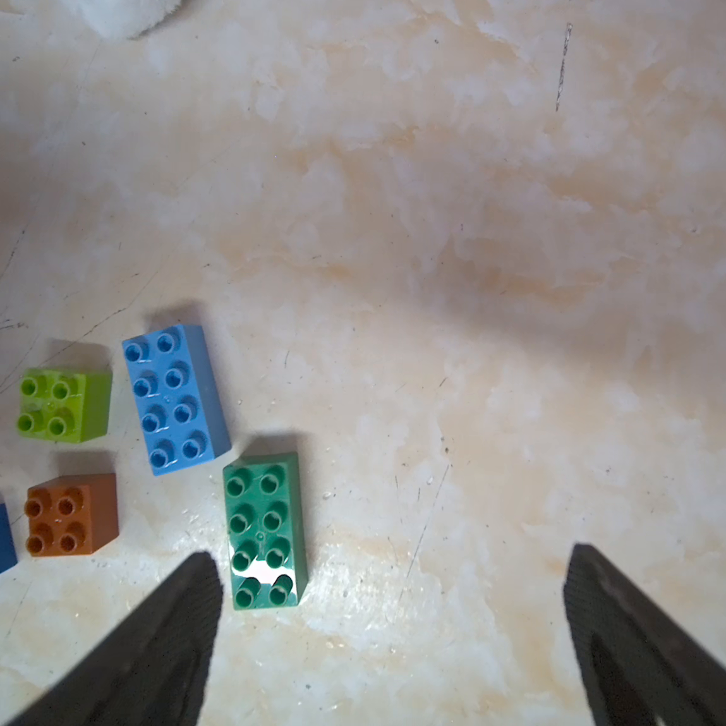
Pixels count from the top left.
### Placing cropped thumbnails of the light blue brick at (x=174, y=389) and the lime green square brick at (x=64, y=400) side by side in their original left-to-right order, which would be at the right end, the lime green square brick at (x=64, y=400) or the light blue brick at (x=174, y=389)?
the light blue brick

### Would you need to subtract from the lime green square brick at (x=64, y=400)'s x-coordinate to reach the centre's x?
no

